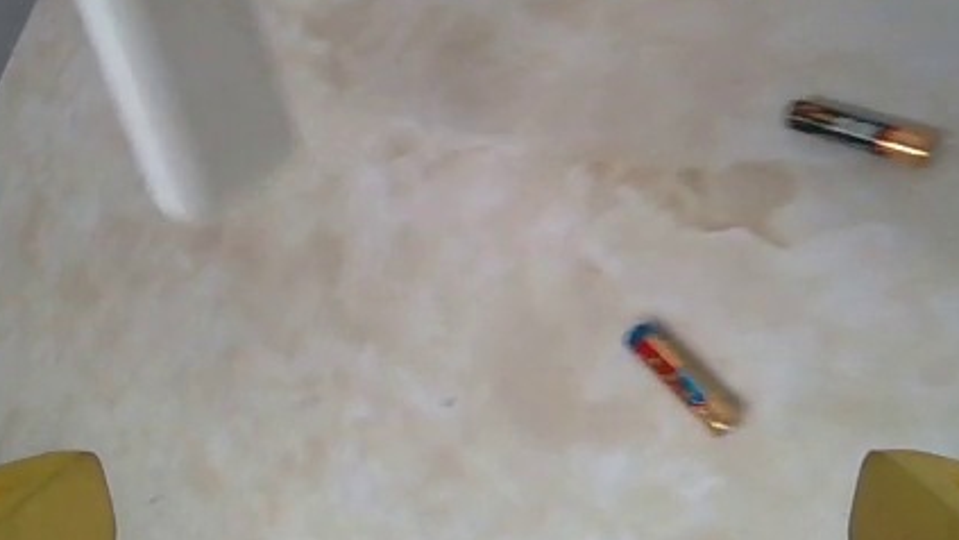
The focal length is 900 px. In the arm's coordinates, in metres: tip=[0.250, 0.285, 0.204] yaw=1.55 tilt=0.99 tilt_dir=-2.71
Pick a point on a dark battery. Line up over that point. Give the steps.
Dark battery: pixel (901, 139)
Where the gripper would land: (873, 520)
Error right in the image ≈ 0.027 m
Error up in the image ≈ 0.104 m
Image right, in the arm's axes = (cos(yaw), sin(yaw)) = (cos(1.55), sin(1.55)) = (0.021, 1.000)
Image up, in the arm's axes = (-sin(yaw), cos(yaw)) = (-1.000, 0.021)
Move = error right × image right + error up × image up = 0.027 × (0.021, 1.000) + 0.104 × (-1.000, 0.021) = (-0.103, 0.029) m
New position = tip + move = (0.250, 0.285) + (-0.103, 0.029) = (0.147, 0.314) m
Length of the move = √((-0.103)² + 0.029²) = 0.107 m
Already lined up (within 0.02 m)? 0.107 ≥ 0.02, so no
